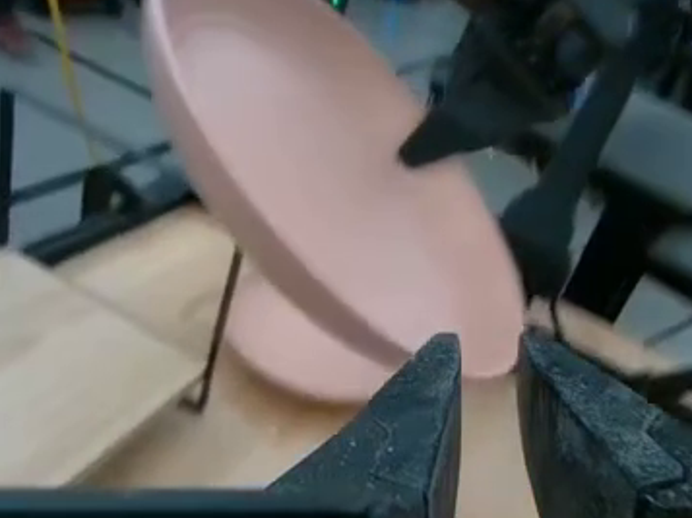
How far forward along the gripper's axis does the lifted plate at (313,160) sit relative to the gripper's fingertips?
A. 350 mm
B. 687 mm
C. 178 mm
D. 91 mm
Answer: C
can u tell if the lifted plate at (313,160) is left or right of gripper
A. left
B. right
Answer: A
